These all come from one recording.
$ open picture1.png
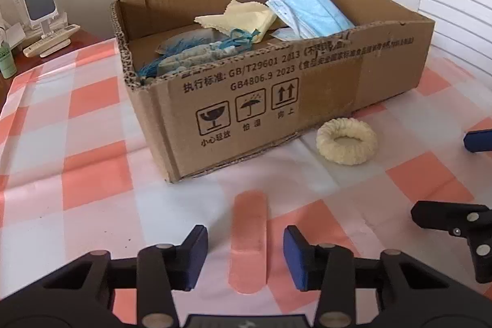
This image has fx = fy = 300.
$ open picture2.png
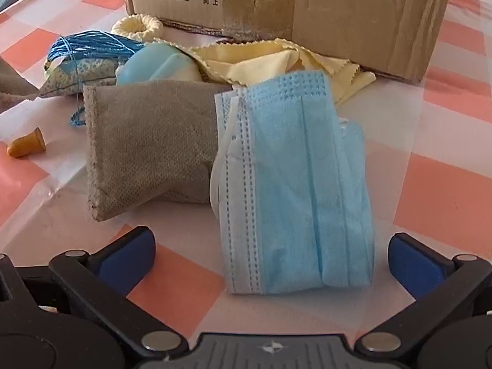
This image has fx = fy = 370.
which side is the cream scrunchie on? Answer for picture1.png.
right
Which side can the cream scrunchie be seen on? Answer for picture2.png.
left
